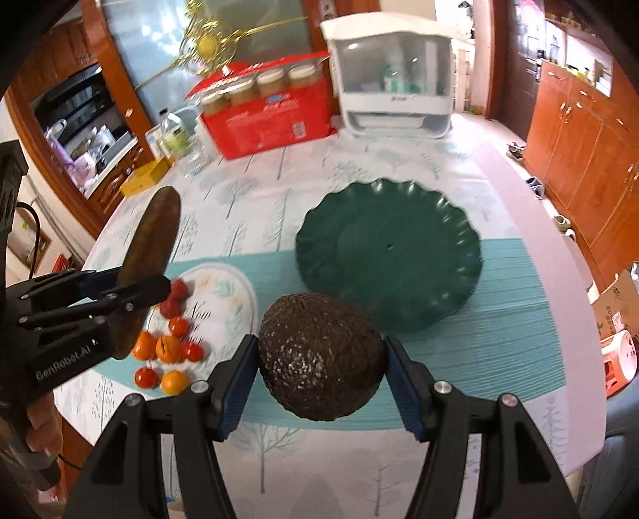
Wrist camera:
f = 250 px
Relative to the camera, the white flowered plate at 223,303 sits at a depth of 31.1 cm.
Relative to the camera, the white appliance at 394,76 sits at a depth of 36.1 cm.
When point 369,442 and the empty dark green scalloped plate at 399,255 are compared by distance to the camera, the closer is point 369,442.
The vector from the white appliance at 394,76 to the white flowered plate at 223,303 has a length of 53.1 cm.
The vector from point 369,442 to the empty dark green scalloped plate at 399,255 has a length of 21.9 cm.
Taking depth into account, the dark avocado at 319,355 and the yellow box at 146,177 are 78.4 cm apart.
